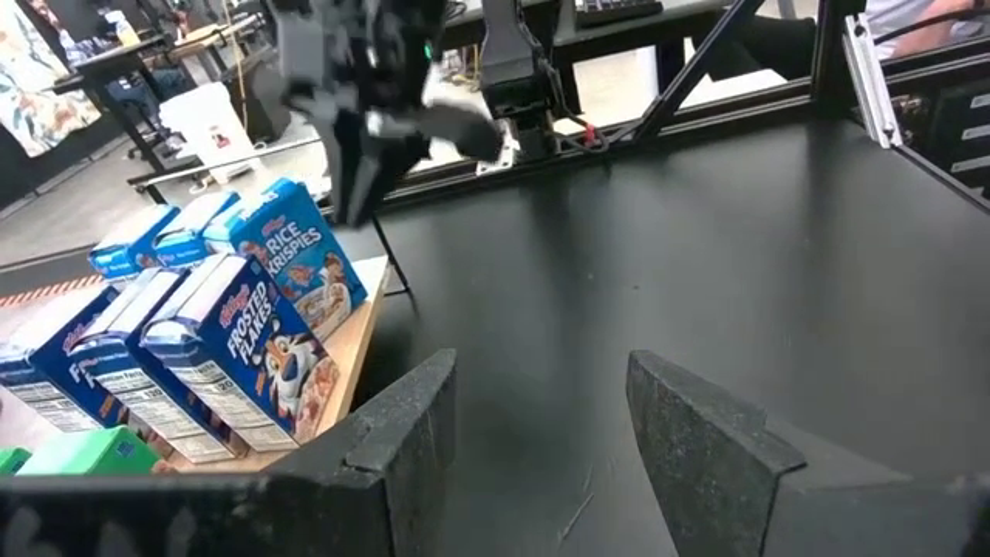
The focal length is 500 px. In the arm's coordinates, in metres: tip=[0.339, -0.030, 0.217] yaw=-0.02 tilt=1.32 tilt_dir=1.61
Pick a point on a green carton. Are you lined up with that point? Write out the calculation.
Green carton: pixel (104, 451)
Where the gripper would land if it went straight down: below the image
Error right in the image ≈ -0.196 m
Error up in the image ≈ 0.052 m
Image right, in the arm's axes = (cos(yaw), sin(yaw)) = (cos(-0.02), sin(-0.02)) = (1.000, -0.020)
Image up, in the arm's axes = (-sin(yaw), cos(yaw)) = (0.020, 1.000)
Move = error right × image right + error up × image up = -0.196 × (1.000, -0.020) + 0.052 × (0.020, 1.000) = (-0.195, 0.056) m
Goal = tip + move = (0.339, -0.030) + (-0.195, 0.056) = (0.144, 0.026) m
Length of the move = √((-0.195)² + 0.056²) = 0.203 m
Lined up (within 0.02 m)? 0.203 ≥ 0.02, so no
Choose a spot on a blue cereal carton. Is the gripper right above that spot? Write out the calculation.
Blue cereal carton: pixel (273, 229)
Where the gripper would land if it went straight down: below the image
Error right in the image ≈ -0.202 m
Error up in the image ≈ 0.255 m
Image right, in the arm's axes = (cos(yaw), sin(yaw)) = (cos(-0.02), sin(-0.02)) = (1.000, -0.020)
Image up, in the arm's axes = (-sin(yaw), cos(yaw)) = (0.020, 1.000)
Move = error right × image right + error up × image up = -0.202 × (1.000, -0.020) + 0.255 × (0.020, 1.000) = (-0.197, 0.259) m
Goal = tip + move = (0.339, -0.030) + (-0.197, 0.259) = (0.142, 0.229) m
Length of the move = √((-0.197)² + 0.259²) = 0.325 m
Lined up (within 0.02 m)? 0.325 ≥ 0.02, so no
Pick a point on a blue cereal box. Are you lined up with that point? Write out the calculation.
Blue cereal box: pixel (228, 334)
Where the gripper would land if it went straight down: below the image
Error right in the image ≈ -0.188 m
Error up in the image ≈ 0.138 m
Image right, in the arm's axes = (cos(yaw), sin(yaw)) = (cos(-0.02), sin(-0.02)) = (1.000, -0.020)
Image up, in the arm's axes = (-sin(yaw), cos(yaw)) = (0.020, 1.000)
Move = error right × image right + error up × image up = -0.188 × (1.000, -0.020) + 0.138 × (0.020, 1.000) = (-0.185, 0.142) m
Goal = tip + move = (0.339, -0.030) + (-0.185, 0.142) = (0.154, 0.112) m
Length of the move = √((-0.185)² + 0.142²) = 0.233 m
Lined up (within 0.02 m)? 0.233 ≥ 0.02, so no
